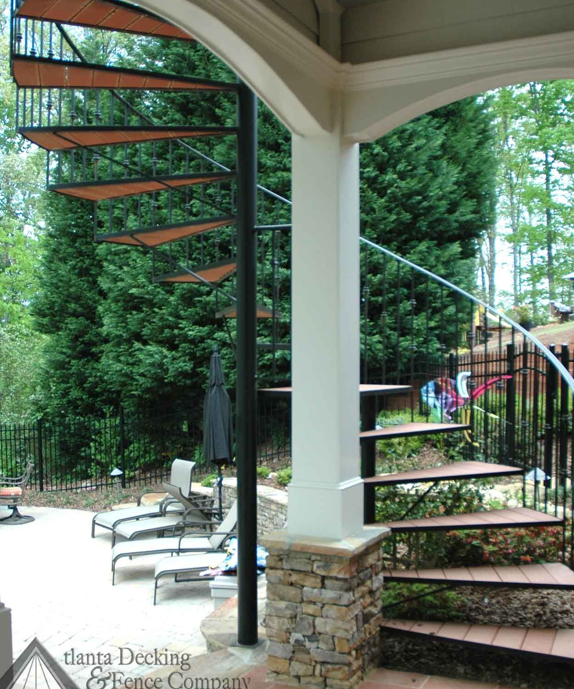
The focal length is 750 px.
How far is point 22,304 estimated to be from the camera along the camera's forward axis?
16.6 m

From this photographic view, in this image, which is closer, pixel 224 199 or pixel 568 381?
pixel 568 381

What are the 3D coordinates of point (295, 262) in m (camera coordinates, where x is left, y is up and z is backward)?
(-0.04, 0.38, -3.43)

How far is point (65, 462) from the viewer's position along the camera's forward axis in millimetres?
11793

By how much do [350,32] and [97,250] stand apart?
8383 mm

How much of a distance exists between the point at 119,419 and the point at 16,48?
787 centimetres

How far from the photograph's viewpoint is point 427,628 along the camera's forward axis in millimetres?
3475

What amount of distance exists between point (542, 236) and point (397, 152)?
28.9 ft

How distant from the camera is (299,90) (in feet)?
10.1

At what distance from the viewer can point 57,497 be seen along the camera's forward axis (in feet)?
35.4

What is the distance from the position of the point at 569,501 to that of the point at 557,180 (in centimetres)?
1253

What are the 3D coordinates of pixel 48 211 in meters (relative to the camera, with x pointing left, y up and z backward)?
(3.89, 2.17, -12.18)

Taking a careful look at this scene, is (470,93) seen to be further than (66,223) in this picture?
No

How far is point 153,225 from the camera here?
15.0ft

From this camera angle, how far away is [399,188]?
912cm

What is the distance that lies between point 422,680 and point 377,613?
0.34m

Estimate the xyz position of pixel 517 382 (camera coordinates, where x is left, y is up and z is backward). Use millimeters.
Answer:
(-3294, -547, -10645)

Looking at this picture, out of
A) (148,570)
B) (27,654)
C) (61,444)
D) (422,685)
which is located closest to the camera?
(27,654)

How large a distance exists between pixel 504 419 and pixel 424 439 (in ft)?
7.23

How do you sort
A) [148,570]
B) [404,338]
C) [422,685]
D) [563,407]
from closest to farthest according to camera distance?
[422,685]
[563,407]
[148,570]
[404,338]

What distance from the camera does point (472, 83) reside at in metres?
3.16

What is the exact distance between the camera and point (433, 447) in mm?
7907

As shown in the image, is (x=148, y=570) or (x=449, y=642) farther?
(x=148, y=570)
